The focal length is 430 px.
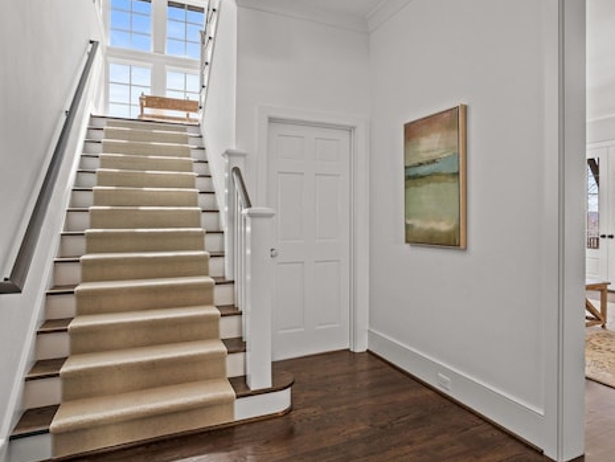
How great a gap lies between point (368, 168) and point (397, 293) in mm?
1135

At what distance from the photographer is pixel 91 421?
89.9 inches

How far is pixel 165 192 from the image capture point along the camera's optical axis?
3985 millimetres

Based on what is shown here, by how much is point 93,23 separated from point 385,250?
4.11m

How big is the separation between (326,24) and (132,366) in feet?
9.84

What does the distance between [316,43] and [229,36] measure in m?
0.74

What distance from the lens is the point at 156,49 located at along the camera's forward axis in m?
7.30

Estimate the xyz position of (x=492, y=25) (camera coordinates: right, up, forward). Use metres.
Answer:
(1.09, 1.20, 2.40)

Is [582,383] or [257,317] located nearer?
[582,383]

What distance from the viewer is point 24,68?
2.42 meters

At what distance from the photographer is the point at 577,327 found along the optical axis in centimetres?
201

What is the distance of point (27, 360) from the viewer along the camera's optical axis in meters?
2.48

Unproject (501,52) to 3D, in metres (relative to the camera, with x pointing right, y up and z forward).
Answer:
(1.11, 1.02, 2.33)

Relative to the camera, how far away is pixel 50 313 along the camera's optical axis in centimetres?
290

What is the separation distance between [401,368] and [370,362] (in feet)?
0.99

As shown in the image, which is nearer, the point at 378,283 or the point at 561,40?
the point at 561,40

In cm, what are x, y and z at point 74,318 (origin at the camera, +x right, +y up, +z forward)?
(-147, -55, 291)

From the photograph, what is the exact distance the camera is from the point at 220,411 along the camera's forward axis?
98.8 inches

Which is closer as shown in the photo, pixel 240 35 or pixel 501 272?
pixel 501 272

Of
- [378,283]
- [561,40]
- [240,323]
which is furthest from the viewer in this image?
[378,283]

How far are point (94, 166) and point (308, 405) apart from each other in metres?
3.09

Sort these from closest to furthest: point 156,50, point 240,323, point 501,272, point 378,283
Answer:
point 501,272 < point 240,323 < point 378,283 < point 156,50

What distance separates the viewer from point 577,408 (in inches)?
79.6
